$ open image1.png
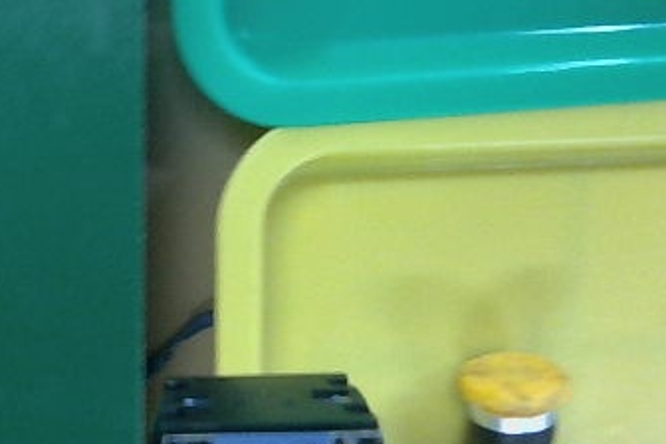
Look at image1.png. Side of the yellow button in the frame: right.
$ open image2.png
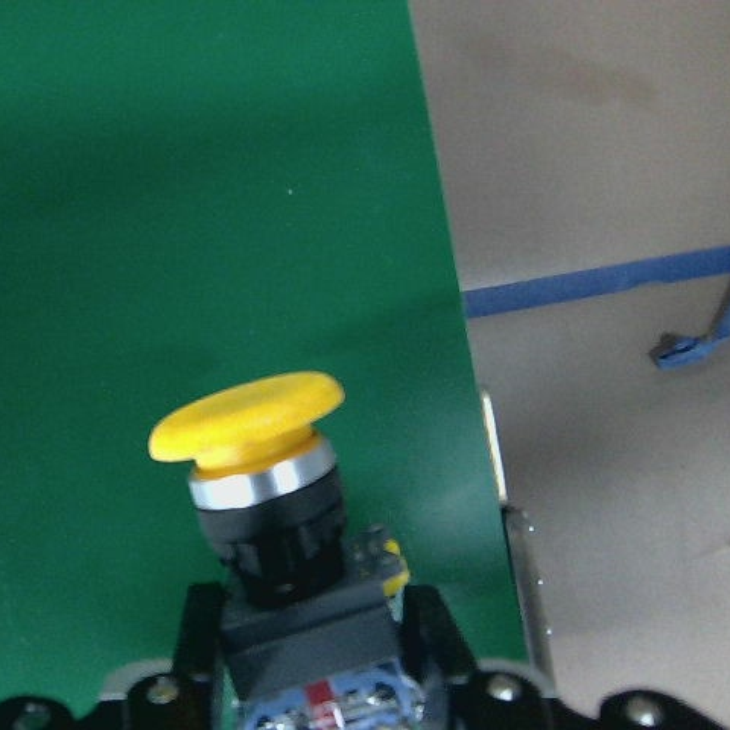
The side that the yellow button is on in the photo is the left.
